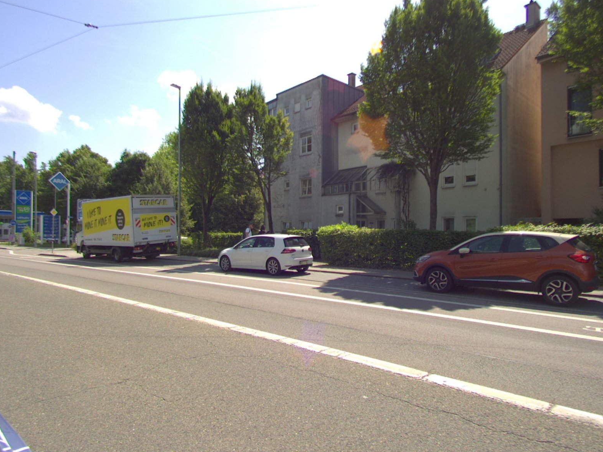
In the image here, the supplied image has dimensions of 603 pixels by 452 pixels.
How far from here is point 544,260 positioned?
8479mm

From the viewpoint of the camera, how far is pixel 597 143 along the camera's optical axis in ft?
51.3

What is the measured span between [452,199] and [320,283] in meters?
10.9

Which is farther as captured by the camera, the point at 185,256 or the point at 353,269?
the point at 185,256

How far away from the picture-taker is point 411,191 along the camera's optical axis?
21.5m

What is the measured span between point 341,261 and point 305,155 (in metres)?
11.4

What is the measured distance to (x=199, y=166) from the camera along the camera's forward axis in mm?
24084

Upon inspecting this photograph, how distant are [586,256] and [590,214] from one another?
9.69 m

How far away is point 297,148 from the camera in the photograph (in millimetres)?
26275

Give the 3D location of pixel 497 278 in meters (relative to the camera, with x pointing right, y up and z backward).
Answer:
(4.54, -1.18, -9.02)

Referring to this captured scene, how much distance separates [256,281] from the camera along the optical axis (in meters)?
12.2

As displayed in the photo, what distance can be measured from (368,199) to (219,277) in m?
12.6

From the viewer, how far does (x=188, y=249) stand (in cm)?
2701

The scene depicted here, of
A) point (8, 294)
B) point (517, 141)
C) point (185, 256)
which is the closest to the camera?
point (8, 294)

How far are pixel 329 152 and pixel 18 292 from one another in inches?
746

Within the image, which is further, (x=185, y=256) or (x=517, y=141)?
(x=185, y=256)

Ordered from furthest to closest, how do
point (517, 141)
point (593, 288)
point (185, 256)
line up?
point (185, 256), point (517, 141), point (593, 288)

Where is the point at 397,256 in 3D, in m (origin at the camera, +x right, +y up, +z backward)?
(3.66, -1.14, -14.71)

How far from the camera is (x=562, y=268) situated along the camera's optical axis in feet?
27.0

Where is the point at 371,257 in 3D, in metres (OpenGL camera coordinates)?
(2.80, -1.23, -15.42)

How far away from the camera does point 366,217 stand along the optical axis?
935 inches

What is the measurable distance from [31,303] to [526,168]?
830 inches

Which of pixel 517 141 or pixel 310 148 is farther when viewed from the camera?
pixel 310 148
